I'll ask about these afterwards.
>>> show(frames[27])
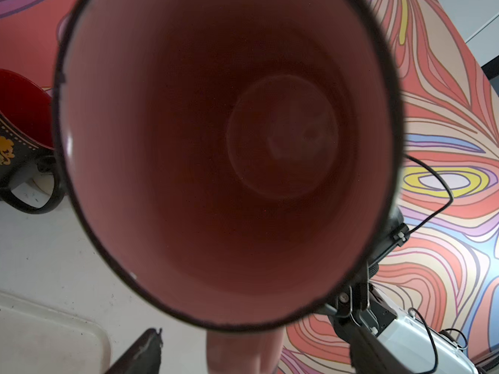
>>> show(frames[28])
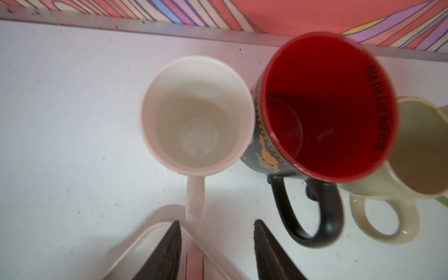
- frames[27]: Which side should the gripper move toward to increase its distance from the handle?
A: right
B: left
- A
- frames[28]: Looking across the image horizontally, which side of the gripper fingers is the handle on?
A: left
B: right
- B
